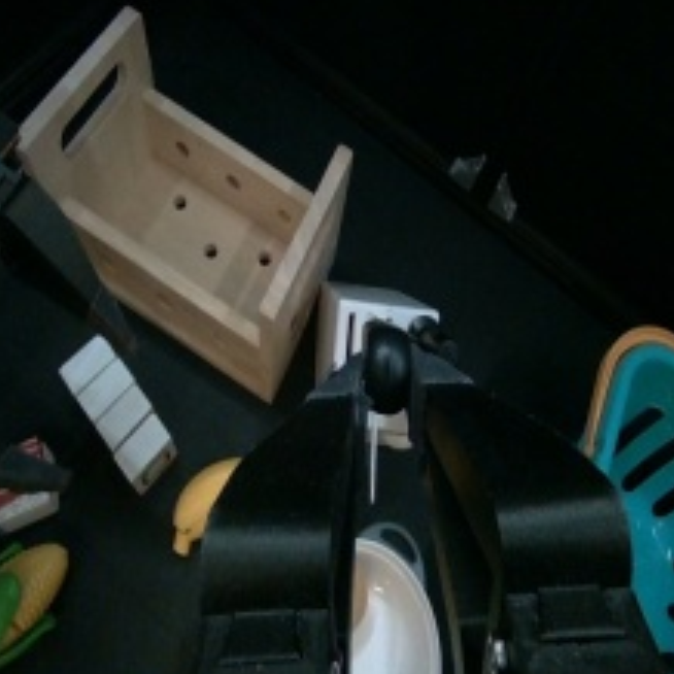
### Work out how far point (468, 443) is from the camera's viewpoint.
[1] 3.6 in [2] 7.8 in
1

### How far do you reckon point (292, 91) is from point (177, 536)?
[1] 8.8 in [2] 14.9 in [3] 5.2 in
2

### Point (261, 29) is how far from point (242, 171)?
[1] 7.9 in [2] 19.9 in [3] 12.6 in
1

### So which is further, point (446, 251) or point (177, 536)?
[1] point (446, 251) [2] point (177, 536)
1

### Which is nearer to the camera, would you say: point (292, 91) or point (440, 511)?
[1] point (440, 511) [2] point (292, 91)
1

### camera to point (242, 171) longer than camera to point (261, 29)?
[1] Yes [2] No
2

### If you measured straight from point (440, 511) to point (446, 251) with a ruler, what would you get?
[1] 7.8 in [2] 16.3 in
2

